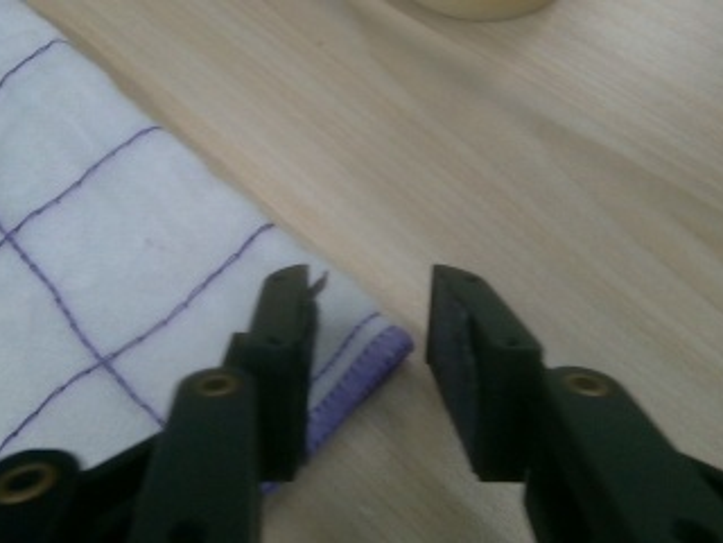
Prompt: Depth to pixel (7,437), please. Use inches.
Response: Close to 4.5 in.

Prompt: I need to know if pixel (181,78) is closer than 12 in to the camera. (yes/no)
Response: yes

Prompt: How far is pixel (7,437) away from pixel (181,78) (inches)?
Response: They're about 4.5 in apart.

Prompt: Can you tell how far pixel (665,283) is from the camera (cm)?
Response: About 13.2 cm.

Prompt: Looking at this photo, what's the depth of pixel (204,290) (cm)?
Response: 12.8 cm from the camera.

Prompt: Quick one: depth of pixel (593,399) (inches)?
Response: Around 2.6 in.

